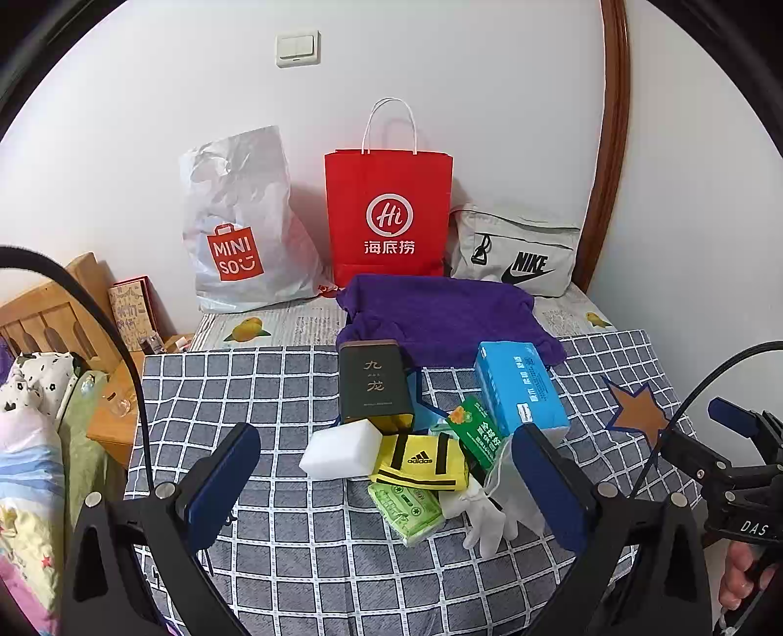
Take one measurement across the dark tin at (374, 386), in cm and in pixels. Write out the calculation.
Actual span: about 7.9 cm
Endpoints: (338, 388), (407, 386)
Apparent span = sqrt((407 - 338)^2 + (388 - 386)^2) = 69 px
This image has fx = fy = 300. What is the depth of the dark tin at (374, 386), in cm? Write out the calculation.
Distance = focal length * actual span / apparent span = 300 * 7.9 / 69 = 34.3 cm
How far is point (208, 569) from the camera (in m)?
0.200
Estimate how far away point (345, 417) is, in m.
0.311
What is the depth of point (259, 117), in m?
0.465
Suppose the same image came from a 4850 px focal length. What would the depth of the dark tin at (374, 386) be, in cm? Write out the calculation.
Distance = focal length * actual span / apparent span = 4850 * 7.9 / 69 = 555.3 cm
